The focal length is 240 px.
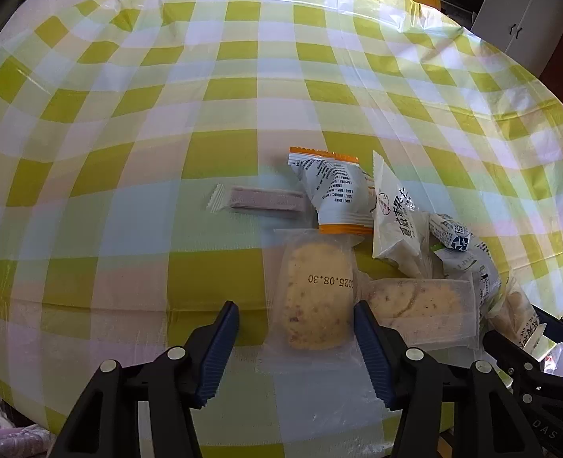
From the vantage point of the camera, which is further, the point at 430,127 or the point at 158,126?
the point at 430,127

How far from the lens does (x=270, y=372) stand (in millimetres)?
110

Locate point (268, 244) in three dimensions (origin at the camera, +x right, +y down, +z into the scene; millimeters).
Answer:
(-8, 9, 146)

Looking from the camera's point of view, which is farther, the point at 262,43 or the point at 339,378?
the point at 262,43

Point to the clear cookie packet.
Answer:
[315, 299]

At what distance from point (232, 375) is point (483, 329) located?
177 millimetres

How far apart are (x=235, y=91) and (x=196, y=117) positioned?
0.061 meters

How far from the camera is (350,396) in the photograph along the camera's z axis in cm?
10.5

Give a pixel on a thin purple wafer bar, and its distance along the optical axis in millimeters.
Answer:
(262, 199), 147 millimeters

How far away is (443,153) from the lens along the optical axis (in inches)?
8.66

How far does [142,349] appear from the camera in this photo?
10.7 centimetres

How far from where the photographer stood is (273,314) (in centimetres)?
12.5

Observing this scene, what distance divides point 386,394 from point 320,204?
4.01 inches

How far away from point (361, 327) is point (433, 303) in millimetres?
53

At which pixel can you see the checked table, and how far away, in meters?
(176, 100), 0.219 meters

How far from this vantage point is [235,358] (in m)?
0.112

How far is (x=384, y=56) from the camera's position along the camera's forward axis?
0.310 meters

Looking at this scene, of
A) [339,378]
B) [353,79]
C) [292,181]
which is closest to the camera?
[339,378]

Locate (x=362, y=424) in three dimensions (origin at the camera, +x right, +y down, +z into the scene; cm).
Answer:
(4.3, 10.6, 9.6)

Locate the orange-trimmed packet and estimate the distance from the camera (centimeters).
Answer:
[335,192], 12.5 centimeters

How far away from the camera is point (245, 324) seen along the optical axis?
4.78 inches
